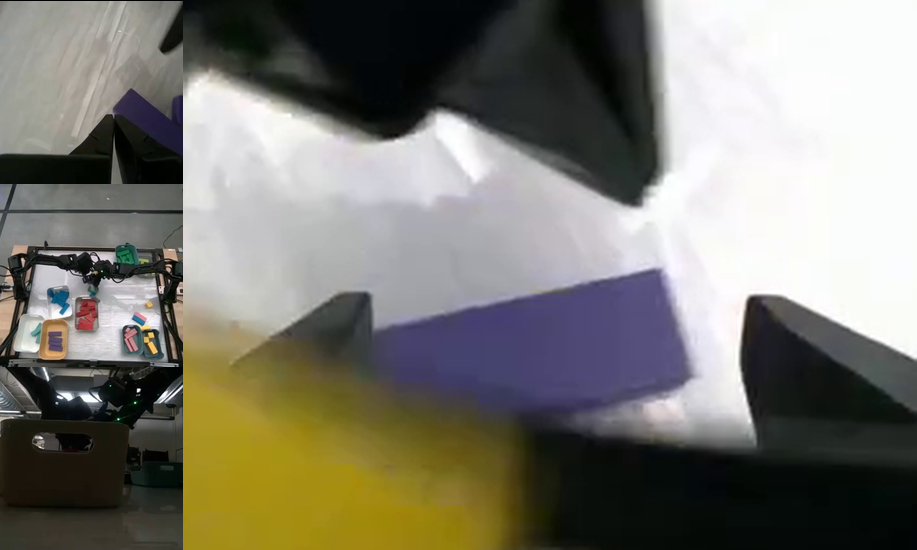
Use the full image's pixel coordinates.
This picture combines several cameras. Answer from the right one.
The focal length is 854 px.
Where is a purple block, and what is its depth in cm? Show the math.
Pixel: (535, 341)
Opposite edges: (406, 386), (676, 327)
Size in pixels = √((676 − 406)² + (386 − 327)²) = 276 px
Real size ≈ 6.2 cm
Distance = focal length × real size ÷ size in pixels = 854 × 6.2 ÷ 276 = 19.2 cm
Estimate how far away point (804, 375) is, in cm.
9.0
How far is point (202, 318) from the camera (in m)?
0.197
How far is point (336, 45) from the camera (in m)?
0.096
